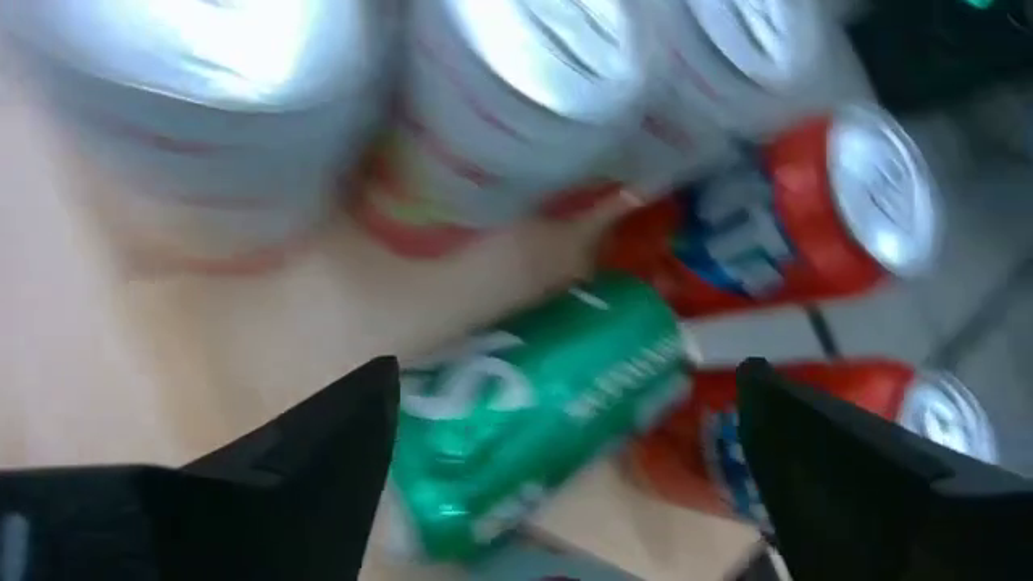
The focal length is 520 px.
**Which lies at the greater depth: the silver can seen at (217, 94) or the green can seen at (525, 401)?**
That would be the green can.

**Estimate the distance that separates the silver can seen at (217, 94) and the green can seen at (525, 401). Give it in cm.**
Approximately 11.3cm.

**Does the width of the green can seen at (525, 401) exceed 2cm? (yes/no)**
Yes

